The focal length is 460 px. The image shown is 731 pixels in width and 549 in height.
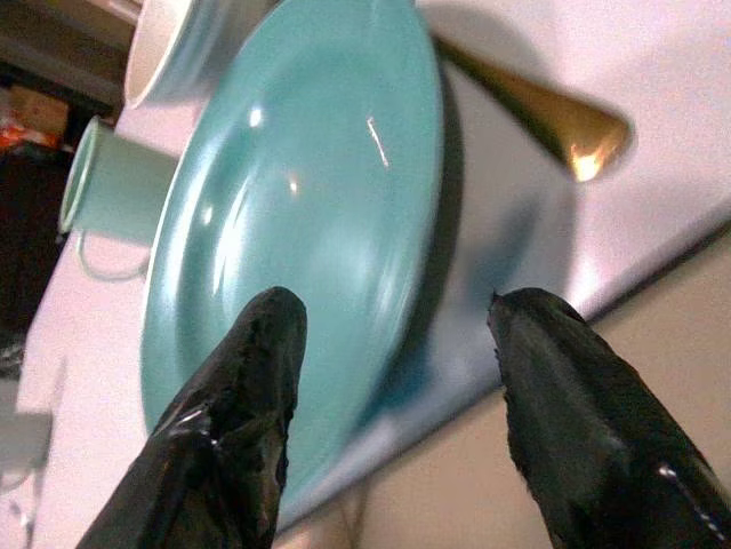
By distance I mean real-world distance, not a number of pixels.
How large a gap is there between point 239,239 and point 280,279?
0.161 feet

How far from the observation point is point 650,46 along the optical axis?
0.117 meters

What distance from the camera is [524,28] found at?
14.5 centimetres

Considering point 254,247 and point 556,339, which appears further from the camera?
point 254,247

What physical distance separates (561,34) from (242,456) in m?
0.141

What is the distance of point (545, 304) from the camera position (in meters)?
0.085

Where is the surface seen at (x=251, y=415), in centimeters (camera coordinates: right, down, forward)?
(-1.6, 2.1, 6.6)

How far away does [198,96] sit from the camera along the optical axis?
0.283 m

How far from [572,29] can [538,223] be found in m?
0.059

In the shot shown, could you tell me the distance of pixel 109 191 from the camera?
0.981 feet

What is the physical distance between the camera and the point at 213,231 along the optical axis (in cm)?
25.7

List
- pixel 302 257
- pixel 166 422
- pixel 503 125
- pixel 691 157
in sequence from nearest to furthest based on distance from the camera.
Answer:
pixel 166 422 → pixel 691 157 → pixel 503 125 → pixel 302 257

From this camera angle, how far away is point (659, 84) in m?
0.113

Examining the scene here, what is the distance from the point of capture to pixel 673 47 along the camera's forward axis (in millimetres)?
113

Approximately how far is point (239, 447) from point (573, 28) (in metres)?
0.141

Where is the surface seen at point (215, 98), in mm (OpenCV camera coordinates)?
(-84, -95, 256)

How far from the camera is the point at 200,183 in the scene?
255 mm

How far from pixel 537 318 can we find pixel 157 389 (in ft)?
0.665

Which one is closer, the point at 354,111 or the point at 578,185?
the point at 578,185

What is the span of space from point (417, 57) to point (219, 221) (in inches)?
6.13

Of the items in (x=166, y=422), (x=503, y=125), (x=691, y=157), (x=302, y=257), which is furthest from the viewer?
(x=302, y=257)

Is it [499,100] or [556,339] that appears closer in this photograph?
[556,339]

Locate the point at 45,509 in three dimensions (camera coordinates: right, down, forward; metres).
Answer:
(-0.341, 0.255, 0.492)
